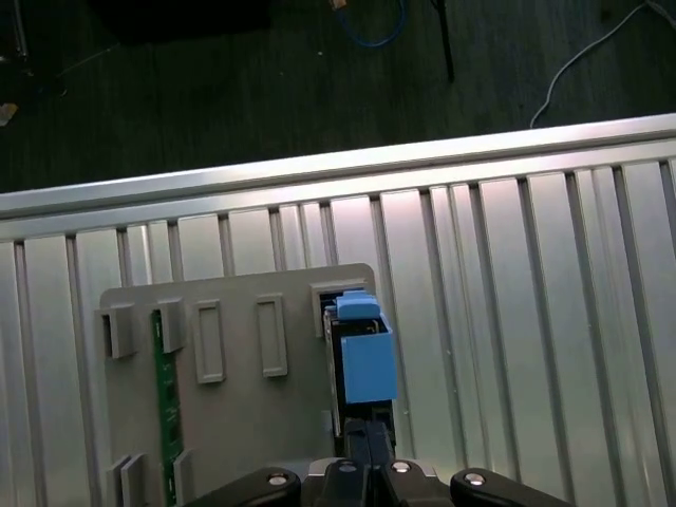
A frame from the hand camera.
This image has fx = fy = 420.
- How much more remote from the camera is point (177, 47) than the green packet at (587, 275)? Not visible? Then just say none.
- none
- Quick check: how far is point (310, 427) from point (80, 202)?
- 24.5cm
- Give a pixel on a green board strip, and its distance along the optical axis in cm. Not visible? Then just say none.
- (164, 424), 28.4cm
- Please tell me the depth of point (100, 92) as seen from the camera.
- 114.9cm
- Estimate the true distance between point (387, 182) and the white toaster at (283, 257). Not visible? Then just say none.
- none
